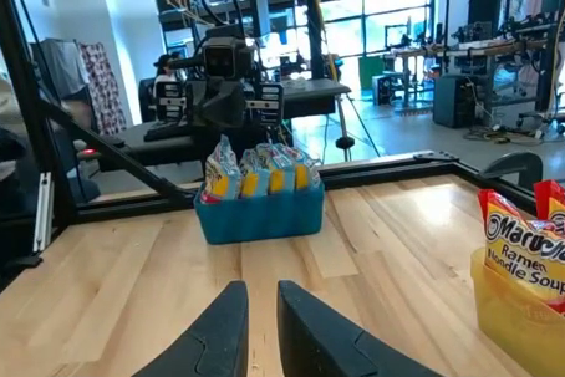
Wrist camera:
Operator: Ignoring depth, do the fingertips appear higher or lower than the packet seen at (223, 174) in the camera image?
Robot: lower
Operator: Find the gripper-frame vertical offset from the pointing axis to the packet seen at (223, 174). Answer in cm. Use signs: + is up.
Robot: -7
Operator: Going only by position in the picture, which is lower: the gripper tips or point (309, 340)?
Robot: point (309, 340)
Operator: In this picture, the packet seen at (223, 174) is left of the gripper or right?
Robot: left
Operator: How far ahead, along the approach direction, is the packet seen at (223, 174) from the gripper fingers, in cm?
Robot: 44
